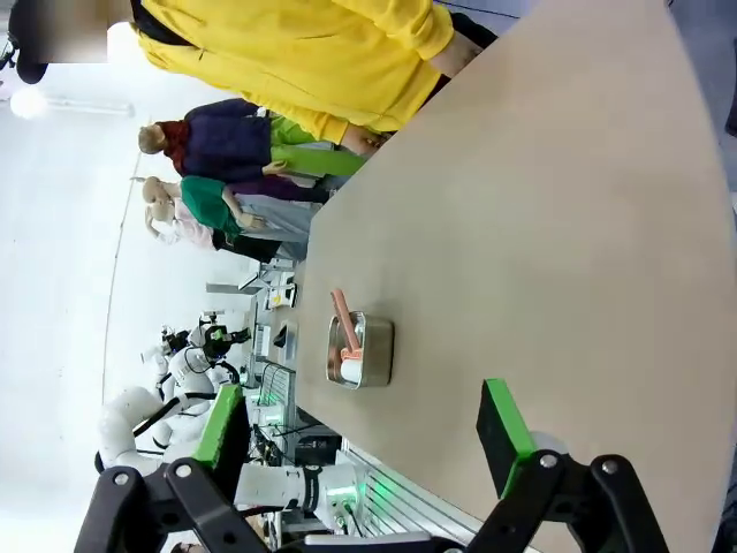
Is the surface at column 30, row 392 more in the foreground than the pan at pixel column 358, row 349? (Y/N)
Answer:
N
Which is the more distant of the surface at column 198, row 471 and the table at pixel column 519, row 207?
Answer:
The table at pixel column 519, row 207
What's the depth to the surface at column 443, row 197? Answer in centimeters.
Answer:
58.5 centimeters
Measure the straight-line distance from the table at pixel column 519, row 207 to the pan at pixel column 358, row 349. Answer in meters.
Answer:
0.358 meters
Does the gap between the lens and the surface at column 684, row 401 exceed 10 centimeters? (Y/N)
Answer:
Y
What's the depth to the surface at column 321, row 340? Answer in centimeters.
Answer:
104.6 centimeters
